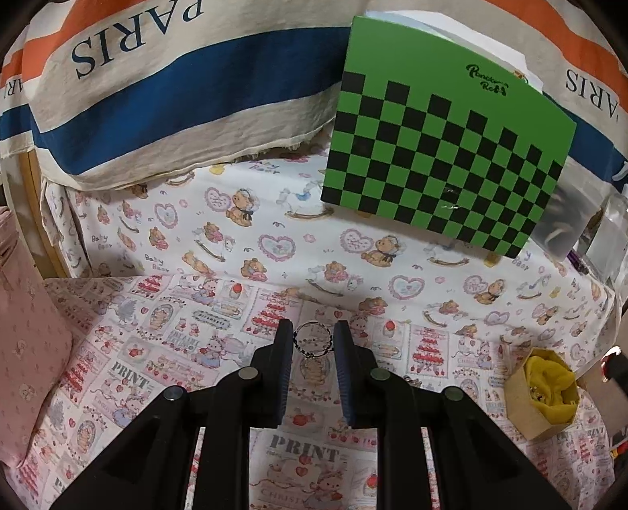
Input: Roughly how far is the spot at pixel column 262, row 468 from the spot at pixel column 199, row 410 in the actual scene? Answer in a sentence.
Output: It comes to 12.3 centimeters.
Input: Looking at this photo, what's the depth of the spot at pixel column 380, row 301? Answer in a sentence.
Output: The depth is 25.0 centimeters.
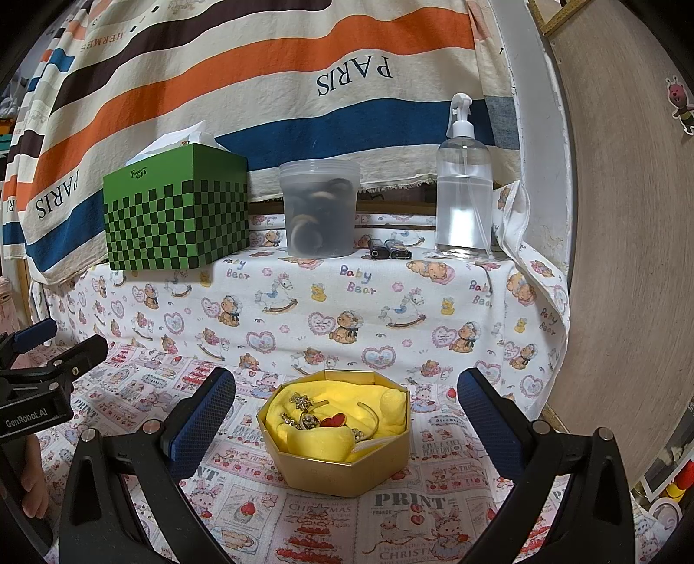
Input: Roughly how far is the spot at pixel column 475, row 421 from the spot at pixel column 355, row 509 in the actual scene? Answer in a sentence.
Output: It comes to 12.0 centimeters.
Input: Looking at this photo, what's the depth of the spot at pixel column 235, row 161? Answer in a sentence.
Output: The depth is 30.0 centimeters.
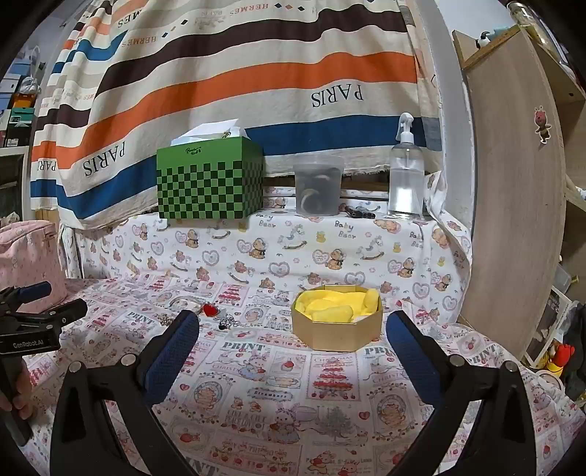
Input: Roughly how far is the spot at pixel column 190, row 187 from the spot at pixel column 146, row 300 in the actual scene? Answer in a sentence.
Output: It comes to 21.9 centimeters.
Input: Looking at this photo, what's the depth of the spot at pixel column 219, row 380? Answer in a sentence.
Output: The depth is 19.5 centimeters.
